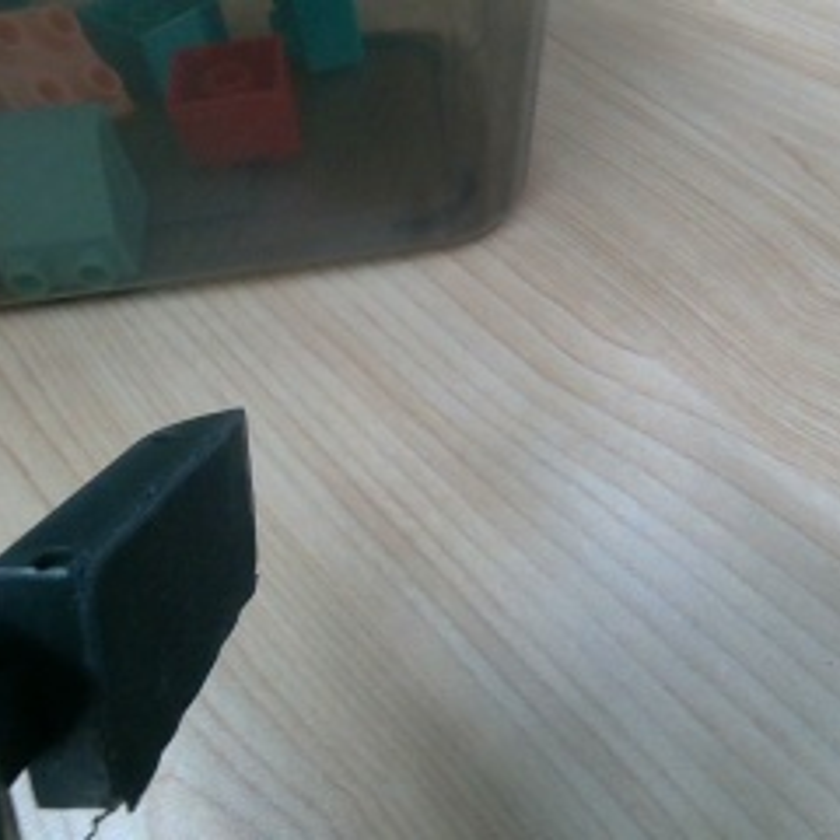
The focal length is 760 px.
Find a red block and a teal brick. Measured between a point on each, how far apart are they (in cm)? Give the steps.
Red block: at (232, 96), depth ≈ 15.5 cm
Teal brick: at (134, 50), depth ≈ 14.4 cm
Difference across the image ≈ 1.6 cm
Depth difference = 15.5 − 14.4 = 1.1 cm
Distance = √(difference across the image² + depth difference²) = √(1.6² + 1.1²) = 1.9 cm
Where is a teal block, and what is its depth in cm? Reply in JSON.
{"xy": [57, 201], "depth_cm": 16.8}
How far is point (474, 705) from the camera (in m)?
0.13
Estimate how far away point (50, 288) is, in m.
0.19
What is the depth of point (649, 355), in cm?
17.9
